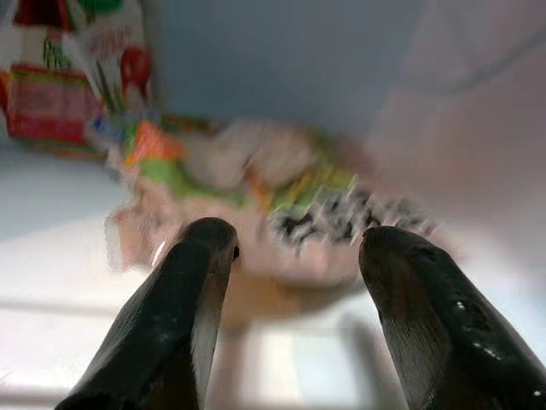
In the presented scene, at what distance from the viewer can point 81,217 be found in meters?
0.16

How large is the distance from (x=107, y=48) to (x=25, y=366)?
15.7 centimetres

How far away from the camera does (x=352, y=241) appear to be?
0.15 metres

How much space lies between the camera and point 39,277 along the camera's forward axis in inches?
5.46

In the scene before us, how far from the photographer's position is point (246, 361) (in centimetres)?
12.4

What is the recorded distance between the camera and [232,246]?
0.10 metres

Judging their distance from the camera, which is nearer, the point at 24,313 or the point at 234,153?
the point at 24,313

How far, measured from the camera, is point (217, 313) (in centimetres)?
8.1

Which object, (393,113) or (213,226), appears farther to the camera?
(393,113)

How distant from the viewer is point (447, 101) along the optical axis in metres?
0.23

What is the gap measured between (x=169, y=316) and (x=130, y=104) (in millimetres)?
187

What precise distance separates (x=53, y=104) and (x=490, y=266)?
0.824 ft

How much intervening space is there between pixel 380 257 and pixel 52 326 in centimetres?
11.7

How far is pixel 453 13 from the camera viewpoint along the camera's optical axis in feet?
0.69

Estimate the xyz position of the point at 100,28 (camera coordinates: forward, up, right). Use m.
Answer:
(0.179, 0.092, -0.090)

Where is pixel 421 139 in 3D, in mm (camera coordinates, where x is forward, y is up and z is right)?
(248, 47, 108)

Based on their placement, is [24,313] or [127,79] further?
[127,79]

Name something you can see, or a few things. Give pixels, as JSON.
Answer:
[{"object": "clear bag", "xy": [255, 183]}]
